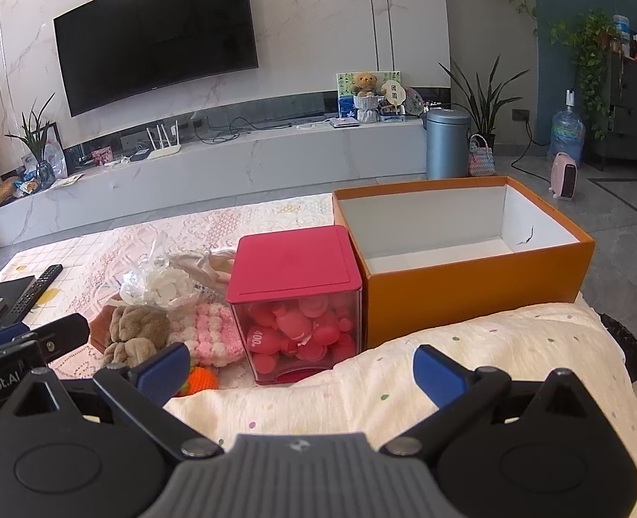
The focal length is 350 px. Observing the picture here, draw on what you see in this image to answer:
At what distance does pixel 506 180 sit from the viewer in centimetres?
48.6

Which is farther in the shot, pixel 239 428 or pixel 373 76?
pixel 373 76

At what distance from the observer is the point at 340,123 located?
181.7cm

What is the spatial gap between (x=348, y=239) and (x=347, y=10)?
183.1cm

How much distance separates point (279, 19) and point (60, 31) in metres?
1.318

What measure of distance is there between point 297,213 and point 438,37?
175.9 centimetres

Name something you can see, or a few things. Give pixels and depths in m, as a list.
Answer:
- brown plush braid (137, 331): 0.303 m
- open orange box (470, 285): 0.315 m
- orange knitted carrot (201, 377): 0.311 m
- cream cushion (401, 369): 0.219 m
- pink lid (294, 262): 0.329 m

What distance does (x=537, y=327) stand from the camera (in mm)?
212

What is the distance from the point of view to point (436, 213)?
19.67 inches

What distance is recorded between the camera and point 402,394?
0.197 meters

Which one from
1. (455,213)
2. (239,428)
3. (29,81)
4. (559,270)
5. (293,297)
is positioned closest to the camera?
(239,428)

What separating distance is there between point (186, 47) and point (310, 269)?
178.7cm

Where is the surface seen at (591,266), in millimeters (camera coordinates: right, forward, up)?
(1091, 1071, -28)

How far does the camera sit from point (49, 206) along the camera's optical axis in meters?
1.703

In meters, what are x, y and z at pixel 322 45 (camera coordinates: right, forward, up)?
(0.037, 1.678, 1.185)

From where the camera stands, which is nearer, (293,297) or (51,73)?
(293,297)

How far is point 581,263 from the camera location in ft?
1.059

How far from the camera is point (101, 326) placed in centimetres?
34.6
